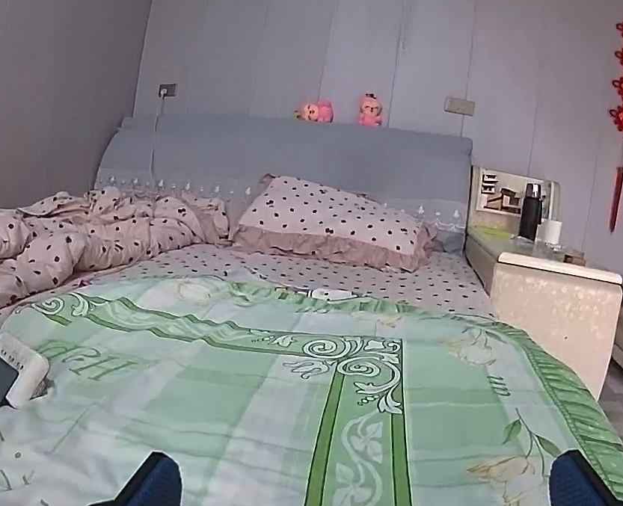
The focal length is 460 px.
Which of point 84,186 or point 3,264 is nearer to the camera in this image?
point 3,264

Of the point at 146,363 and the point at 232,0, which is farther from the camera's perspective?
the point at 232,0

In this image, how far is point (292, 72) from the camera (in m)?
2.522

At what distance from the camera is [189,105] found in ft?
8.770

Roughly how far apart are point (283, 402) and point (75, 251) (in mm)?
940

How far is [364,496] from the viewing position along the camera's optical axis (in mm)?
387

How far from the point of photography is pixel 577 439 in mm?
452

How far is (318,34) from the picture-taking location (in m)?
2.460

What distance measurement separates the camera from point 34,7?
64.72 inches

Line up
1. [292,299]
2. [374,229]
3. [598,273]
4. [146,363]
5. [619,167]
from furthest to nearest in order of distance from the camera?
[619,167]
[374,229]
[598,273]
[292,299]
[146,363]

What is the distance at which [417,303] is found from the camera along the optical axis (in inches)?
49.15

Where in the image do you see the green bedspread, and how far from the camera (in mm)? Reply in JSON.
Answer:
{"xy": [291, 474], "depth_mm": 417}

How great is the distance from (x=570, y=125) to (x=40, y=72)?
2.775 m

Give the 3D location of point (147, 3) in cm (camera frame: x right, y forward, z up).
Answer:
(-110.2, 256.8, 166.3)

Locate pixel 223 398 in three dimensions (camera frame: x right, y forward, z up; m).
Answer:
(-0.116, 0.561, -0.183)

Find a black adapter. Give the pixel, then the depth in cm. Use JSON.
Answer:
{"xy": [8, 371], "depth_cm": 50.1}

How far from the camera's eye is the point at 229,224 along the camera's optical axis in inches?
77.13

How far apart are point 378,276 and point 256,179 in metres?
0.936

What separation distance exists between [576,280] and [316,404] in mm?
1099
